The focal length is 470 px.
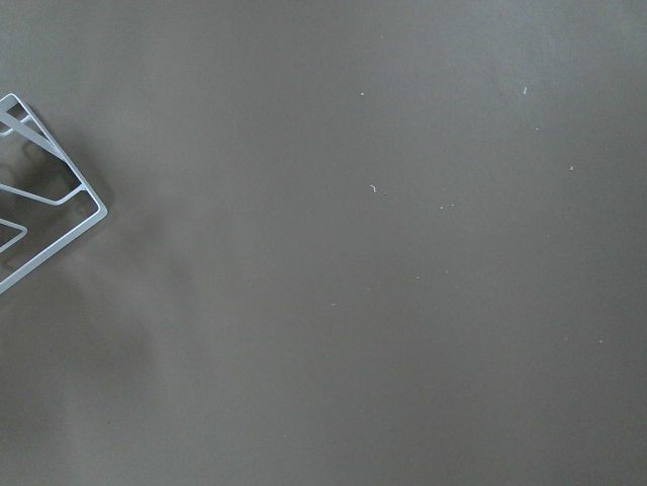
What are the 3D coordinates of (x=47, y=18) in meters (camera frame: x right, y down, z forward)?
(-0.252, -0.206, 0.425)

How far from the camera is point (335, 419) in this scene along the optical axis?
37.9 centimetres

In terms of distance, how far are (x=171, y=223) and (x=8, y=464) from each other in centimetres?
22.8

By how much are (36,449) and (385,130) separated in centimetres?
38.8

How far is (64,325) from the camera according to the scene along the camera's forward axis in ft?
1.263

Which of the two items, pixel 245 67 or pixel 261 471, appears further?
pixel 245 67

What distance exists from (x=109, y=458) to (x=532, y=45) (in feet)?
1.668

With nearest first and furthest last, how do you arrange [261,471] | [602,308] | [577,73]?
1. [261,471]
2. [602,308]
3. [577,73]

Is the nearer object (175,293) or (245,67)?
(175,293)

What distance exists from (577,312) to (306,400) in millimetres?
239

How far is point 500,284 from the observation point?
39.8 cm

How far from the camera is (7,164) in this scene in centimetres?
40.1

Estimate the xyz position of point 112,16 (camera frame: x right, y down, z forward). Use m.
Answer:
(-0.192, -0.209, 0.427)

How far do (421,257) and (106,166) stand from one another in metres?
0.281

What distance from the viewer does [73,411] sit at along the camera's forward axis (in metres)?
0.375

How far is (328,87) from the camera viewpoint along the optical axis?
16.60 inches

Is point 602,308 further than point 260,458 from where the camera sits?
Yes

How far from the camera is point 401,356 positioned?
38.7 centimetres

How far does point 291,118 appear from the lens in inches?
16.39

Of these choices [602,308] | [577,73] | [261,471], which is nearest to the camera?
[261,471]

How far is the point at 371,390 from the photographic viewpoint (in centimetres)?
38.3

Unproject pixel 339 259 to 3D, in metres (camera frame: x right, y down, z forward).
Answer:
(0.013, 0.012, 0.398)

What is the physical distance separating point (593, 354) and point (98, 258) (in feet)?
1.383
